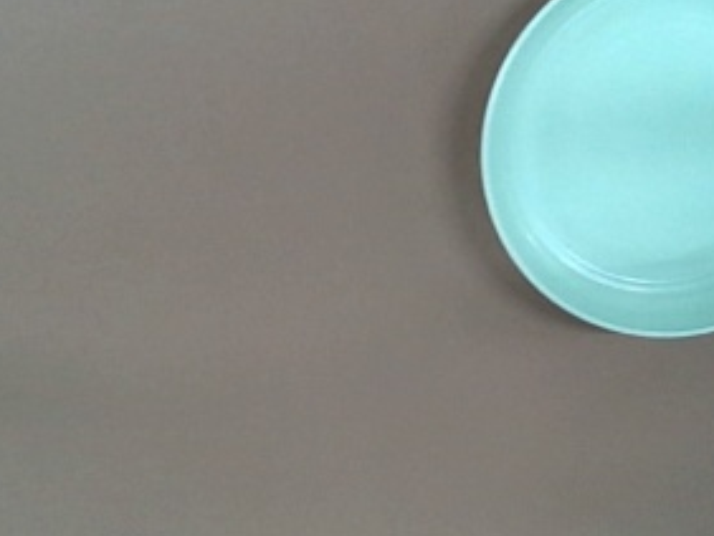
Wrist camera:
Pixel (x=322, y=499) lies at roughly 57 cm from the camera.
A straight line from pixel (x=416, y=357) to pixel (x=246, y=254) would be 11 cm long.
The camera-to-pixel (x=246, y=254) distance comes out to 52 cm.
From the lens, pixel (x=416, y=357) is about 54 cm away.
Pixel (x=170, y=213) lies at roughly 51 cm from the camera.
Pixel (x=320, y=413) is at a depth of 55 cm.
